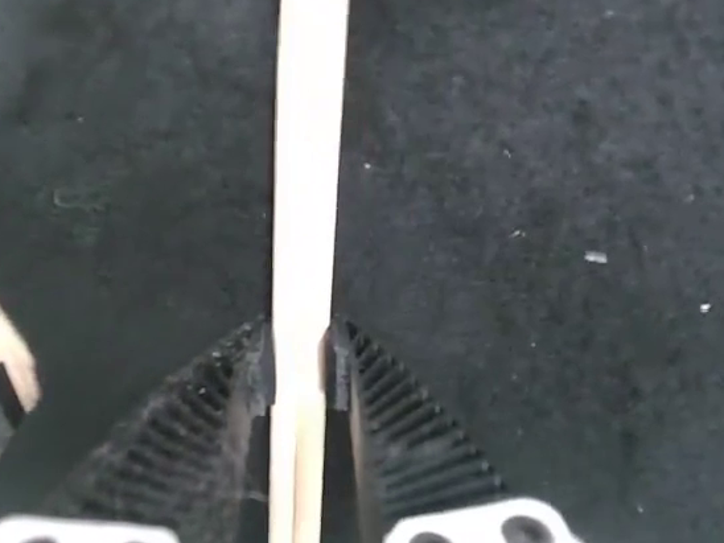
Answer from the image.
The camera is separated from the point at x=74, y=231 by 120 mm.
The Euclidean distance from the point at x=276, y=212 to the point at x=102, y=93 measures 41 mm.
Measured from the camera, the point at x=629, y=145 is 122 mm away.
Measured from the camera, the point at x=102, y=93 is 114 mm away.
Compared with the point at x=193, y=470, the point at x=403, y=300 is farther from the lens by 36 mm.
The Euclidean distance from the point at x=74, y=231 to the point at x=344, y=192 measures 56 mm.
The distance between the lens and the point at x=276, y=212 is 121 mm.
